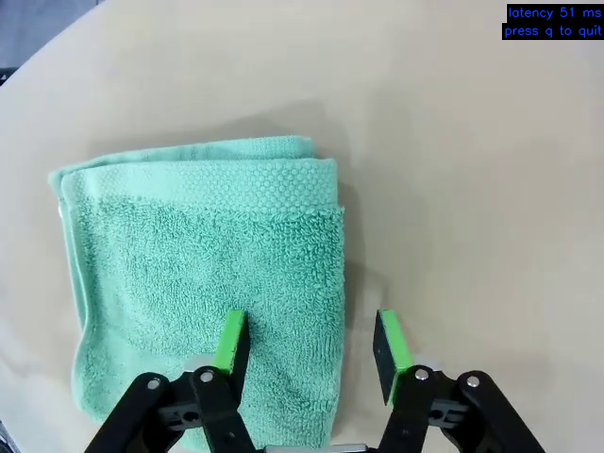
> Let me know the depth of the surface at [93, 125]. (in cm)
18.1 centimeters
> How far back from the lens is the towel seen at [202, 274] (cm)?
14.6 centimeters
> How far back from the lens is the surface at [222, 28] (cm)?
14.8 centimeters
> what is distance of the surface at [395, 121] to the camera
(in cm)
13.8 centimeters
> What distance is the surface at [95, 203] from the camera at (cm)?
15.7 centimeters
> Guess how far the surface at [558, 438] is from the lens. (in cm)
14.5 centimeters
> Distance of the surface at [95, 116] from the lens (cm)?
18.0 centimeters
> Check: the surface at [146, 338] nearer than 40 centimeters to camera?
Yep
